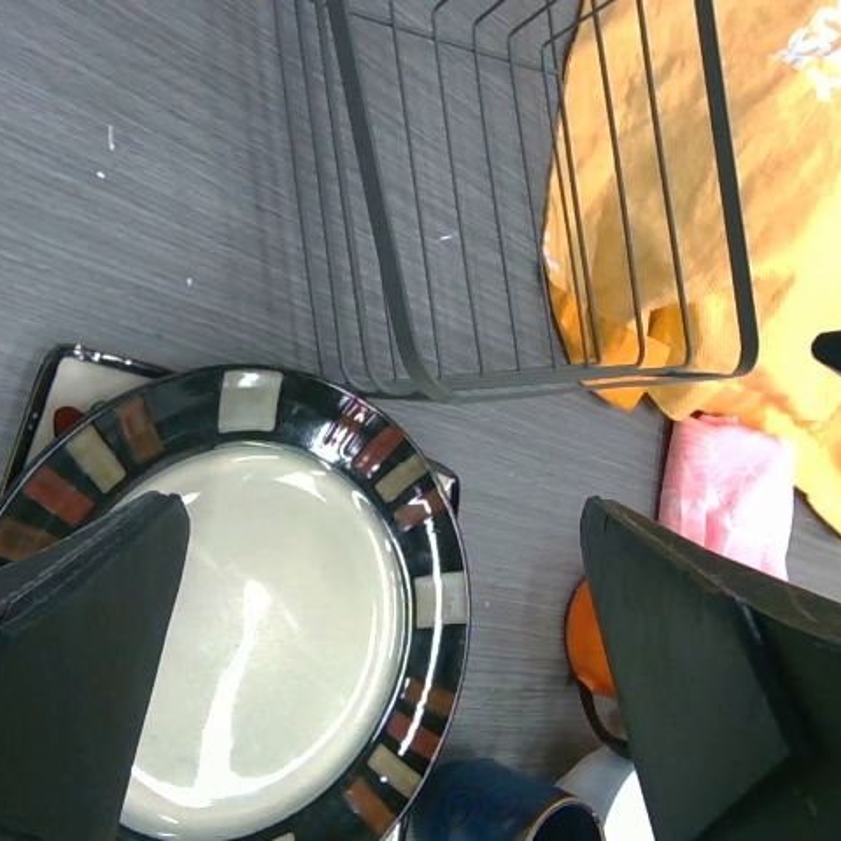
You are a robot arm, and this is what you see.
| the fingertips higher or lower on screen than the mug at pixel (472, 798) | higher |
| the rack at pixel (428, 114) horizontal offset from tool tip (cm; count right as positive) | 2.4 |
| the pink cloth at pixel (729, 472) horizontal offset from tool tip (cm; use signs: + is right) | 25.0 |
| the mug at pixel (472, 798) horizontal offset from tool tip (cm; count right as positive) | 4.0 |
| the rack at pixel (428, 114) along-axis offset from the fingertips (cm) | 31.4 |
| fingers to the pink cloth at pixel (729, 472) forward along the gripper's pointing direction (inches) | 8.4 |
